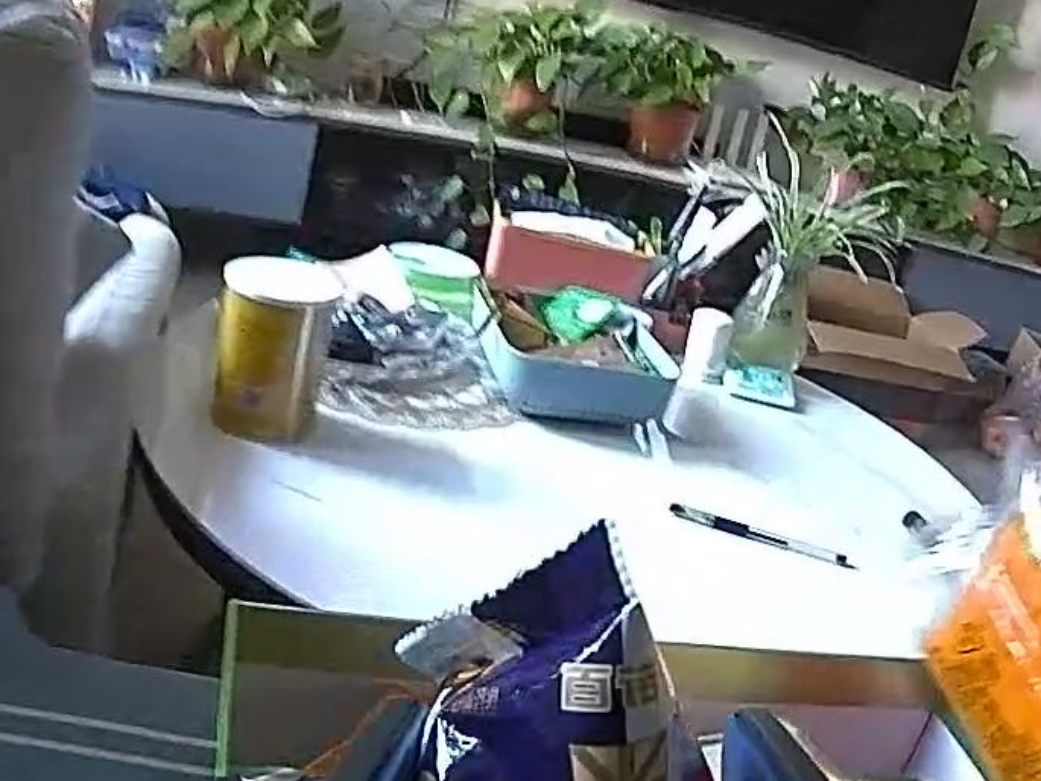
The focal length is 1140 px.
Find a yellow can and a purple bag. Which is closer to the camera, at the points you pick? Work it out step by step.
Yellow can: at (274, 350), depth ≈ 76.7 cm
Purple bag: at (570, 742), depth ≈ 12.9 cm
Comparison: 12.9 < 76.7
Answer: purple bag
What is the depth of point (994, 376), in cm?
237.7
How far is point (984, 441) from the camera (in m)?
2.369
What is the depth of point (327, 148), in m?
2.083
